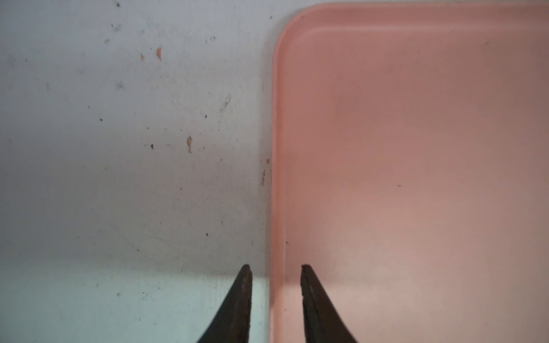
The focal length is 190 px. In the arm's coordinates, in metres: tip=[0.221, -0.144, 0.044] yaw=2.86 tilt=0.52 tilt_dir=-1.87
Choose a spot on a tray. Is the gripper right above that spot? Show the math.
Tray: pixel (410, 199)
Where the gripper would land: (275, 252)
Offset right in the image ≈ 0.088 m
Offset up in the image ≈ 0.032 m
Image right, in the arm's axes = (cos(yaw), sin(yaw)) = (cos(2.86), sin(2.86)) = (-0.961, 0.278)
Image up, in the arm's axes = (-sin(yaw), cos(yaw)) = (-0.278, -0.961)
Move = offset right × image right + offset up × image up = 0.088 × (-0.961, 0.278) + 0.032 × (-0.278, -0.961) = (-0.093, -0.006) m
Target = tip + move = (0.221, -0.144) + (-0.093, -0.006) = (0.128, -0.150) m
Length of the move = √((-0.093)² + (-0.006)²) = 0.093 m
Lined up (within 0.02 m)? 0.093 ≥ 0.02, so no
